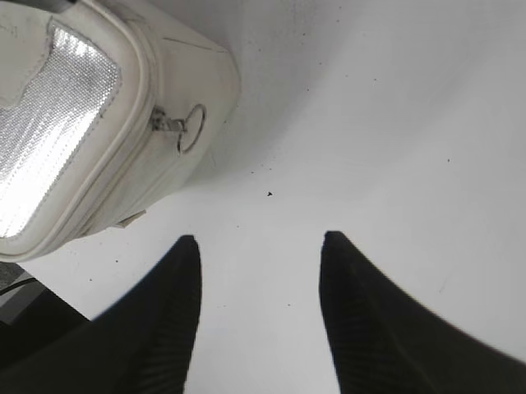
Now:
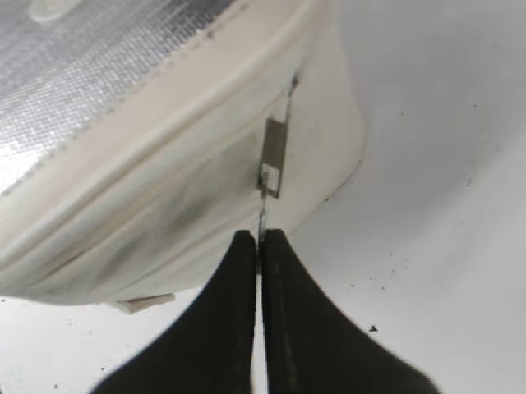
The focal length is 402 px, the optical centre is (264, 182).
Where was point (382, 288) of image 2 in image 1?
[270, 169]
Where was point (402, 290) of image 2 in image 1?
[281, 167]
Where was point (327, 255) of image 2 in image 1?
[234, 158]
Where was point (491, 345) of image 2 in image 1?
[332, 185]
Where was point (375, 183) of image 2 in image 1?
[252, 105]
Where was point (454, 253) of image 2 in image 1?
[305, 138]
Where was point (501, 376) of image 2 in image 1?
[340, 199]
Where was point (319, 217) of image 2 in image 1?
[223, 135]
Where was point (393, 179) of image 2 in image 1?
[262, 99]
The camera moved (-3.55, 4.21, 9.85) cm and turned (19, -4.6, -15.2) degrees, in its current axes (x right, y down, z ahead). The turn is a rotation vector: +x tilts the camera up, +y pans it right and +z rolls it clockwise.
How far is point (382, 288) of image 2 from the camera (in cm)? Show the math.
Same point in image 1: (270, 169)
Lens distortion: small
Without the rotation = (270, 169) rotated by (-19, 4.6, 15.2) degrees = (288, 311)
Parallax in x = 288 - 382 = -94 px
Pixels from centre = 288 - 264 = 24 px
Depth = (focal length × move right - pixels from centre × move ahead) / parallax = (402 × (-3.55) - 24 × 9.85) / (-94) = (-1427.1 - 236.4) / (-94) = -1663.5 / (-94) = 17.7 cm
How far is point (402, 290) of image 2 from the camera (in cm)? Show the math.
Same point in image 1: (281, 167)
Lens distortion: small
Without the rotation = (281, 167) rotated by (-19, 4.6, 15.2) degrees = (300, 313)
Parallax in x = 300 - 402 = -102 px
Pixels from centre = 300 - 264 = 36 px
Depth = (focal length × move right - pixels from centre × move ahead) / parallax = (402 × (-3.55) - 36 × 9.85) / (-102) = (-1427.1 - 354.6) / (-102) = -1781.7 / (-102) = 17.5 cm
